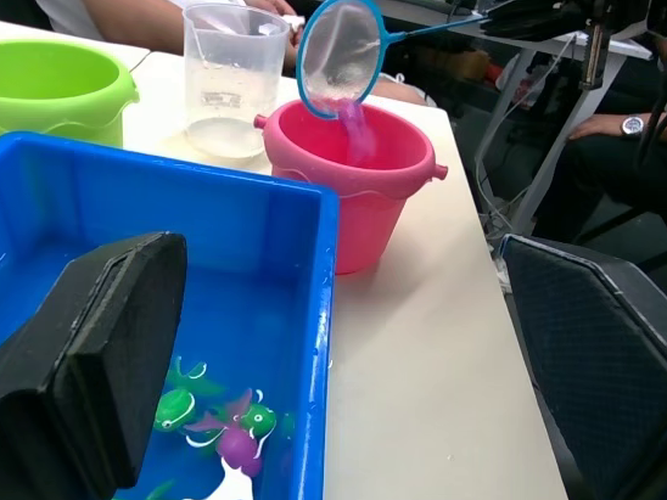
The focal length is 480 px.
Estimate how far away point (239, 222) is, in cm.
28.9
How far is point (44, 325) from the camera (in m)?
0.060
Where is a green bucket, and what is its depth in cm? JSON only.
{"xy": [11, 80], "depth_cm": 34.2}
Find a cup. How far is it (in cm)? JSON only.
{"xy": [233, 41], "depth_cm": 39.5}
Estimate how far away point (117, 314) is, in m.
0.063
